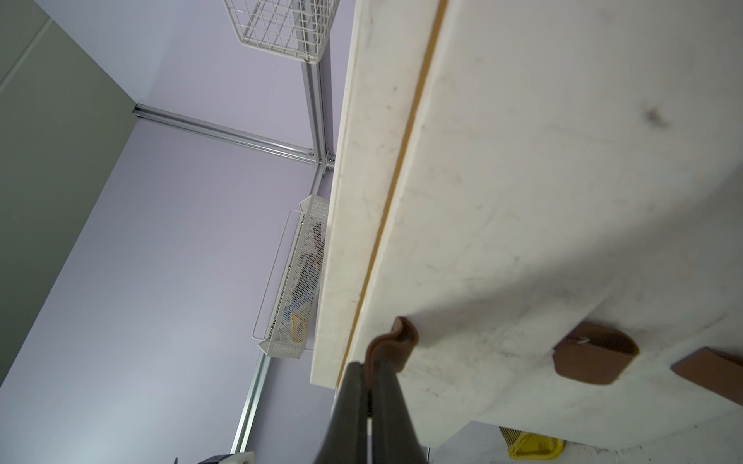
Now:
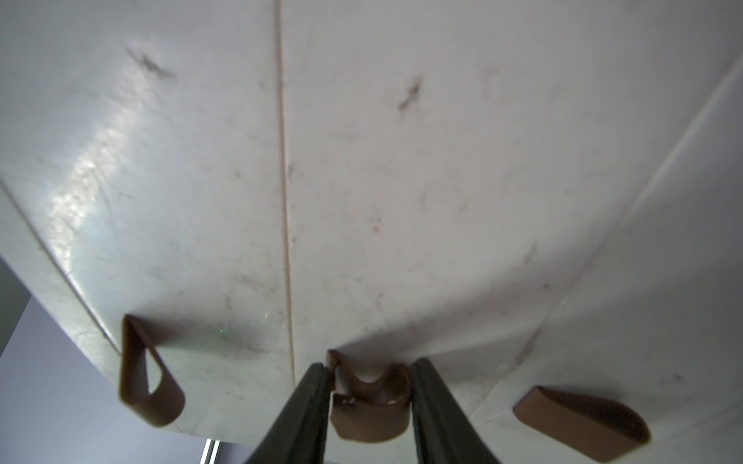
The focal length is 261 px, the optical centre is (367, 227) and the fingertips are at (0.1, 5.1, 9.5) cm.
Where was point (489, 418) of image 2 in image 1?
[646, 374]
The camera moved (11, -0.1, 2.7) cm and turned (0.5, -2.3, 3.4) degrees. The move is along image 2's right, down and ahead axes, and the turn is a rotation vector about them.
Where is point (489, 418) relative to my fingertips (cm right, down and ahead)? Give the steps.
Match in image 1: (646, 374)
Lens distortion: small
With the camera's turn undone = (646, 374) rotated by (-0.5, 2.3, -3.4) degrees = (680, 366)
Parallax in x = 680 - 489 = 191 px
Pixels from centre = 680 - 367 = 313 px
Depth = (focal length * move right - pixels from centre * move ahead) / parallax = (261 * 11 - 313 * 2.7) / 191 = (2871 - 845.1) / 191 = 2025.9 / 191 = 10.6 cm
Right of the camera ~ 5.0 cm
Down from the camera ~ 7.3 cm
From the fingertips = (right, down, depth) - fingertips = (5.0, 7.3, 10.6) - (0.1, 5.1, 9.5) = (4.9, 2.2, 1.1) cm
If I closed now, would that point be between the fingertips? no
